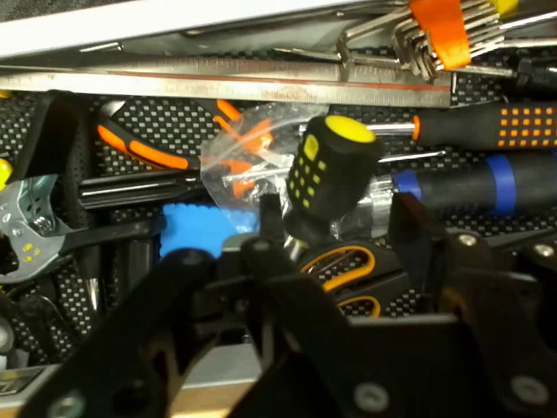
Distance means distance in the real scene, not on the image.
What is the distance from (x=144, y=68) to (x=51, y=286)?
188mm

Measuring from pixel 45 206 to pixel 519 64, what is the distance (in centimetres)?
34.7

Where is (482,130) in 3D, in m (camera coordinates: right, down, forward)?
(0.140, -0.054, 0.294)

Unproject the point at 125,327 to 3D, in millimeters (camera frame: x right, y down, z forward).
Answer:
(-32, 25, 89)

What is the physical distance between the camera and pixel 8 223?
0.299 meters

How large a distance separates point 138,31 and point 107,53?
2.25 inches

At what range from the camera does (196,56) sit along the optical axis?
1.026 ft

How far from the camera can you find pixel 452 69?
30.0 centimetres

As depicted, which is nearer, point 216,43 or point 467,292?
point 467,292

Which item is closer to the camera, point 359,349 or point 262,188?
point 359,349

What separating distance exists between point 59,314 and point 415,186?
0.975 feet

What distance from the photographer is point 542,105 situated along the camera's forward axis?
0.950 ft

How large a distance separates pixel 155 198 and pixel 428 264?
230 millimetres

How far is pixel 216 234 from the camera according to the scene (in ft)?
1.045

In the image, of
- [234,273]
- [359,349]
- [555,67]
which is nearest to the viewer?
[359,349]

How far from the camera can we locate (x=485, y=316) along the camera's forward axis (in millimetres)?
87

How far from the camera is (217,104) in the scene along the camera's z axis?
0.322 m

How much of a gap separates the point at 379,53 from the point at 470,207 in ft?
0.425

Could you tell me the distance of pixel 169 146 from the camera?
33.5cm

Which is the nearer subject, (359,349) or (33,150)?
(359,349)

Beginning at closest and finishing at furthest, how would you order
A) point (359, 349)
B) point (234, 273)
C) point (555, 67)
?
point (359, 349), point (234, 273), point (555, 67)

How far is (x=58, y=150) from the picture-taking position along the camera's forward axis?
1.015 feet

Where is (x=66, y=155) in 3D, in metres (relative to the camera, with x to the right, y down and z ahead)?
(-0.158, -0.040, 0.317)
